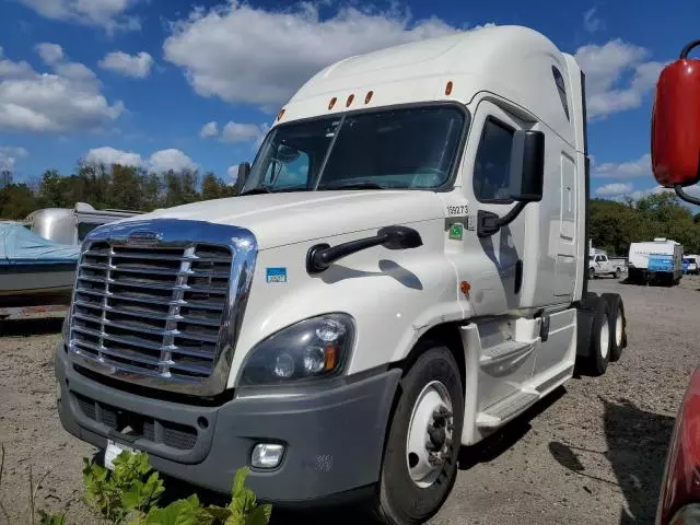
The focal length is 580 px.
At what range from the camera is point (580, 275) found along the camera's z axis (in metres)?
6.75

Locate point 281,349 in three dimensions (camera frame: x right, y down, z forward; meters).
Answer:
(-0.33, 0.42, 2.82)

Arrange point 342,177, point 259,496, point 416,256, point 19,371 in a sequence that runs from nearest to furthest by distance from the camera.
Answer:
point 259,496
point 416,256
point 342,177
point 19,371

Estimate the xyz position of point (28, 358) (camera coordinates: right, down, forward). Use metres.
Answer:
(-4.66, 1.39, 8.48)

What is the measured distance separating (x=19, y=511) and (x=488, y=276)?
11.3 feet

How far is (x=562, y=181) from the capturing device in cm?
602

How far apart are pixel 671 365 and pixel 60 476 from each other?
7968mm

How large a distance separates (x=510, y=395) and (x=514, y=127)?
7.27ft

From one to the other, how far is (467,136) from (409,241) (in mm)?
1304

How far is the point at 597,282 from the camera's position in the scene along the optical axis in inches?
1556

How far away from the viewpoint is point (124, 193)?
64812 mm

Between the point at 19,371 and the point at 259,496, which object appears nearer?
the point at 259,496

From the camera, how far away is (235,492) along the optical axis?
210cm

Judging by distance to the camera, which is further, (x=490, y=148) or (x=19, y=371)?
(x=19, y=371)

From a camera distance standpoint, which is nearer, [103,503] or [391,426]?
[103,503]

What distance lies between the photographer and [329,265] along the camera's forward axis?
3123mm

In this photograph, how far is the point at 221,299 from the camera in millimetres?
2906

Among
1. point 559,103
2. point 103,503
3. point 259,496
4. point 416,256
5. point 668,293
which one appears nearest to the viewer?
point 103,503

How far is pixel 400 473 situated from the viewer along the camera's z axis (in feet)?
10.6

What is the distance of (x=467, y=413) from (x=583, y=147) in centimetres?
417

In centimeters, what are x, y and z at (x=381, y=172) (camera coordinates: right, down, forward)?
(23, -66, 428)

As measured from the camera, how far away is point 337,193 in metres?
4.07

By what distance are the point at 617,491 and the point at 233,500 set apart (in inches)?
122
